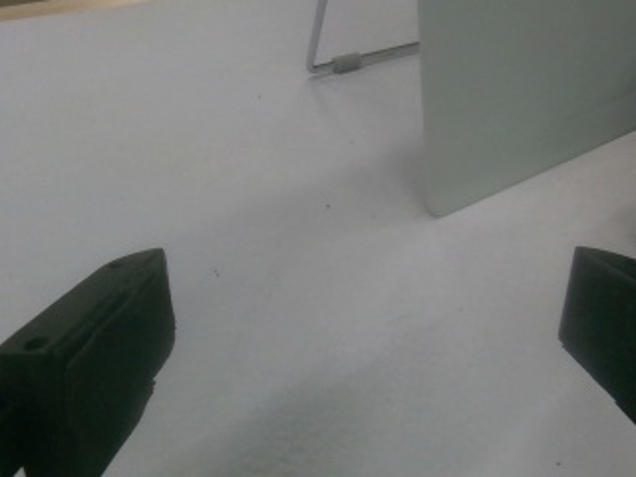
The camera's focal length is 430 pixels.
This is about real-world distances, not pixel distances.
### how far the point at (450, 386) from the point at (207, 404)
8.0cm

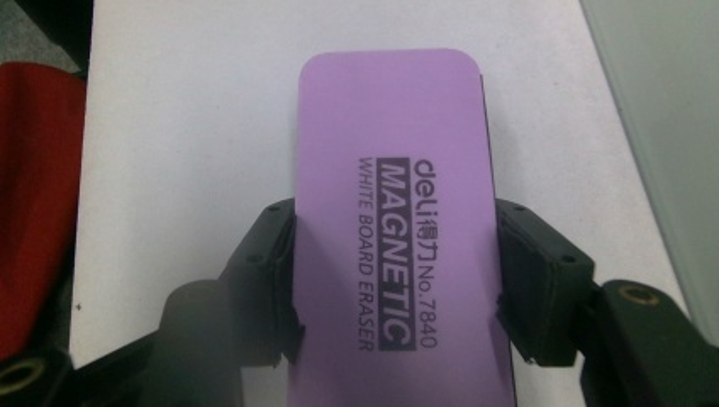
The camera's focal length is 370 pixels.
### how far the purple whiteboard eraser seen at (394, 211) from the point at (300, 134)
2.9cm

